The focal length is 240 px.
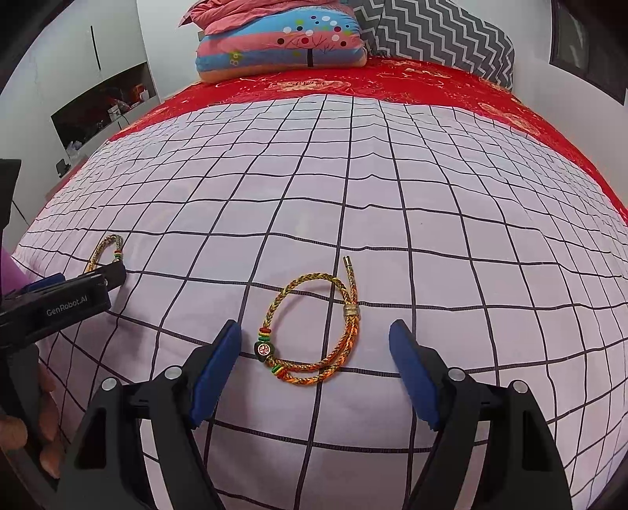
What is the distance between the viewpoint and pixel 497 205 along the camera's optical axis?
168 millimetres

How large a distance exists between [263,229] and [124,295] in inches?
4.55

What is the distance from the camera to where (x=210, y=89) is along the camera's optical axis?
61.6 cm

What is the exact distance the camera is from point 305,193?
18.3cm

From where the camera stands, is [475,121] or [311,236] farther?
[475,121]

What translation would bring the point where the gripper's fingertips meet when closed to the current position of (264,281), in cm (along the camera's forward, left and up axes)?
(0.5, 3.0, 2.9)

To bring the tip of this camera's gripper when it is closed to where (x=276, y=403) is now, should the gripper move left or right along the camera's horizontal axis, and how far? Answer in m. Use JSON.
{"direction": "left", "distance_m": 0.019}

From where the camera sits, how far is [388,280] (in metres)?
0.13

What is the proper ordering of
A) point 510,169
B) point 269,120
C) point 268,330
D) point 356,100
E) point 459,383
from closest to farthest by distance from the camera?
1. point 459,383
2. point 268,330
3. point 510,169
4. point 269,120
5. point 356,100

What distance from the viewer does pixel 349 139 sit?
242mm

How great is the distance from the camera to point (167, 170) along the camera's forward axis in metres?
0.23

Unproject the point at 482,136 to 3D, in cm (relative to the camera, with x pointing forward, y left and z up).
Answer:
(27.0, -26.2, 20.7)

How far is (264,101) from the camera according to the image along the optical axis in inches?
15.07

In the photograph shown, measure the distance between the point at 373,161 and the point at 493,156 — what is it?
0.620 ft

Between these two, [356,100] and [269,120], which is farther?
[356,100]

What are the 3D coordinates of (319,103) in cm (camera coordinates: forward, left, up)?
(32.9, -0.6, 26.8)

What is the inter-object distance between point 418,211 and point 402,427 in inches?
5.64

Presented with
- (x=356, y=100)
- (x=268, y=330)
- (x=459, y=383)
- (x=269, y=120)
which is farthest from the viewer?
(x=356, y=100)

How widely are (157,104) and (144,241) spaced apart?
2283mm

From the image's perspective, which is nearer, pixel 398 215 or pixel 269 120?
pixel 398 215

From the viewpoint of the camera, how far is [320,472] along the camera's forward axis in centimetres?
7.7

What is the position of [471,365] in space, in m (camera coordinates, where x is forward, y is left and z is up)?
(0.097, -0.080, -0.050)

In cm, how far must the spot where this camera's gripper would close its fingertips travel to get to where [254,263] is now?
5.6

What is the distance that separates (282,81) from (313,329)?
706mm

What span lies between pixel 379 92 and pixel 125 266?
20.94 inches

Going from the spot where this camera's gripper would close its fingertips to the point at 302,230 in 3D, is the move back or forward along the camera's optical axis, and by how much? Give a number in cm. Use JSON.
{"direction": "forward", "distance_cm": 2.9}

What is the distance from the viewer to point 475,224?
0.15 metres
